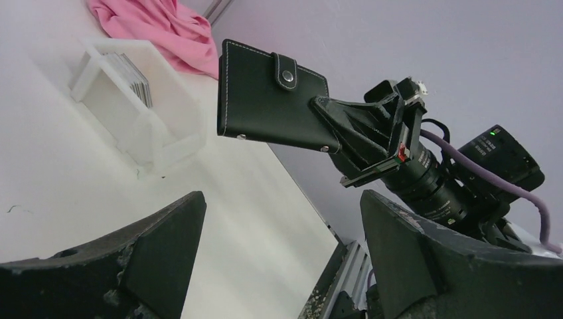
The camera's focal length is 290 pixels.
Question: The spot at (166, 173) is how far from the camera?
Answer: 16.7 inches

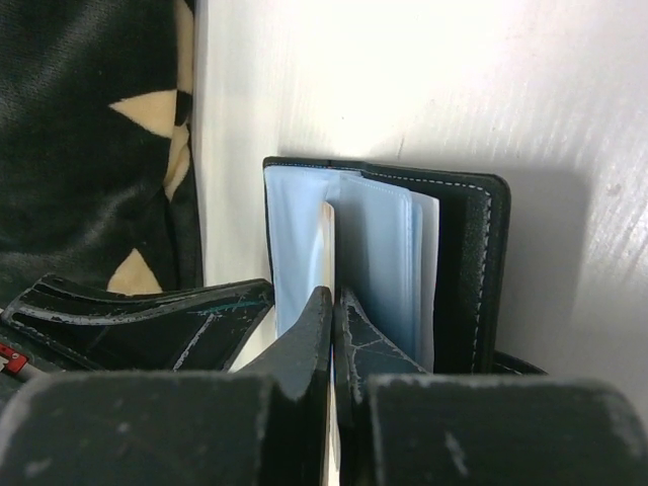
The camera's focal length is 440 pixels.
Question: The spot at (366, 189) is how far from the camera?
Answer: 5.6 inches

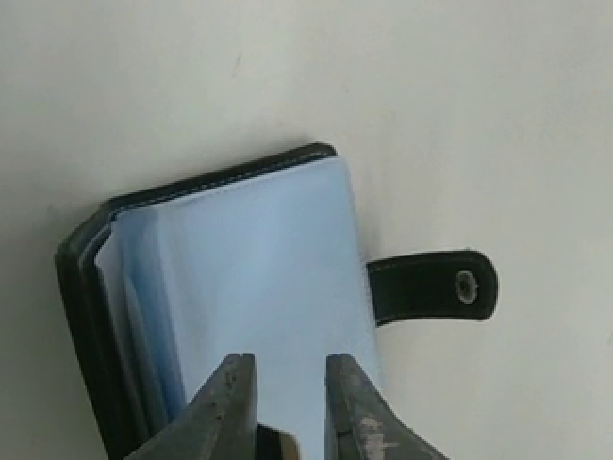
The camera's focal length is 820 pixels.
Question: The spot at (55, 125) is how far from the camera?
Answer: 7.3 inches

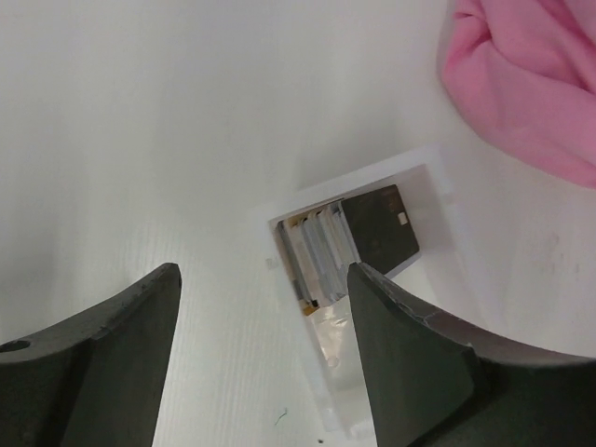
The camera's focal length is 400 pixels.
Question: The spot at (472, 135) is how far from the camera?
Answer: 12.8 inches

